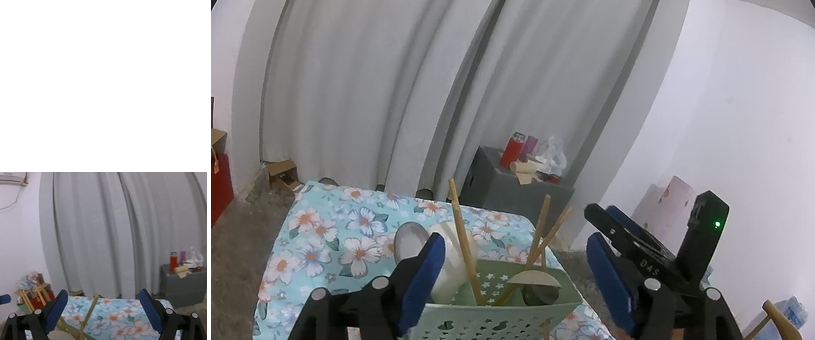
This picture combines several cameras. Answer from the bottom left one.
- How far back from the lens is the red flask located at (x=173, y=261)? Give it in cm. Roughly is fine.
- ~81 cm
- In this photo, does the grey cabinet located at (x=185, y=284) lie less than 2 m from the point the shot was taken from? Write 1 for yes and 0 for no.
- 1
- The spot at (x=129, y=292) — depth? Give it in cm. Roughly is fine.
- ~108 cm
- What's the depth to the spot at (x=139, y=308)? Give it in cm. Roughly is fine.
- ~32 cm
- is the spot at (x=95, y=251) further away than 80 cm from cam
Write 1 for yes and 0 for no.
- 1
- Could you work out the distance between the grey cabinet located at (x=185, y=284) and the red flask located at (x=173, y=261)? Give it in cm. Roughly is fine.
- ~26 cm
